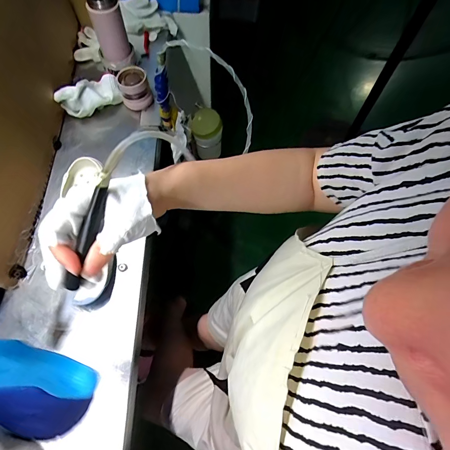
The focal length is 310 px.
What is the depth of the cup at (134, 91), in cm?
69.4
